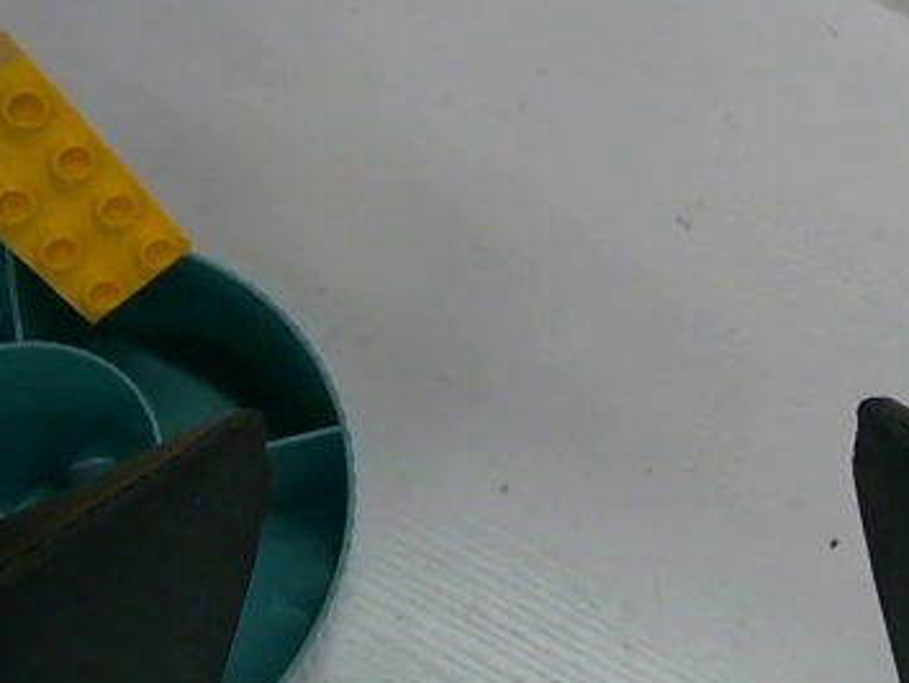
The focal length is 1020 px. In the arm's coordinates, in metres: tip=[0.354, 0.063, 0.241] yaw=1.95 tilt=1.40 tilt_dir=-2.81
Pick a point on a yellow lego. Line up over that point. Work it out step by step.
Yellow lego: pixel (21, 160)
Where the gripper would land: (426, 677)
Gap right in the picture ≈ -0.109 m
Gap up in the picture ≈ 0.081 m
Picture right, in the arm's axes = (cos(yaw), sin(yaw)) = (cos(1.95), sin(1.95)) = (-0.370, 0.929)
Picture up, in the arm's axes = (-sin(yaw), cos(yaw)) = (-0.929, -0.370)
Move = gap right × picture right + gap up × picture up = -0.109 × (-0.370, 0.929) + 0.081 × (-0.929, -0.370) = (-0.035, -0.131) m
New position = tip + move = (0.354, 0.063) + (-0.035, -0.131) = (0.319, -0.068) m
Length of the move = √((-0.035)² + (-0.131)²) = 0.136 m
Lined up before moving (within 0.02 m)? 0.136 ≥ 0.02, so no
